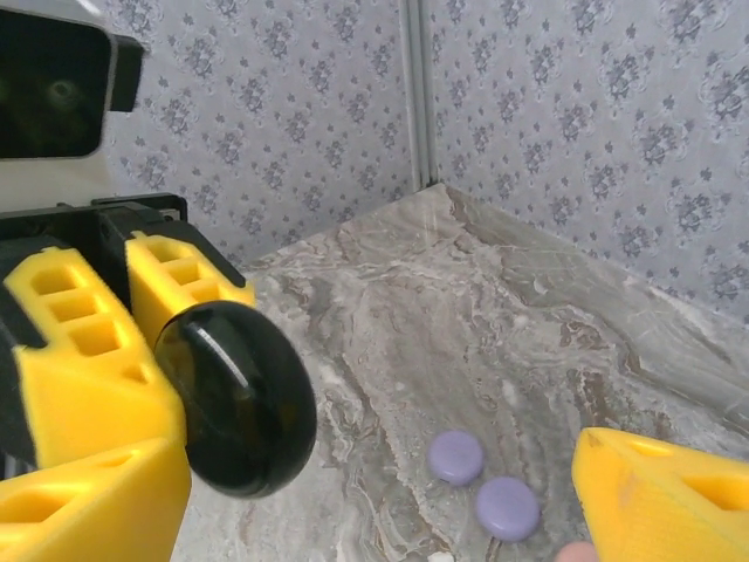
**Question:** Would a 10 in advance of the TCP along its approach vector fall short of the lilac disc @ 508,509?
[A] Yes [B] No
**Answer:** B

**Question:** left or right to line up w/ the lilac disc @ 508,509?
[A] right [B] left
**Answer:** A

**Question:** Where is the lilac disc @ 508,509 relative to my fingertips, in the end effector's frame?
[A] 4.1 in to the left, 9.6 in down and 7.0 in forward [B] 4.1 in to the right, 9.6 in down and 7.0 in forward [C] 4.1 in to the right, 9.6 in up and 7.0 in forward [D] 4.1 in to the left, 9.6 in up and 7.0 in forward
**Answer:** B

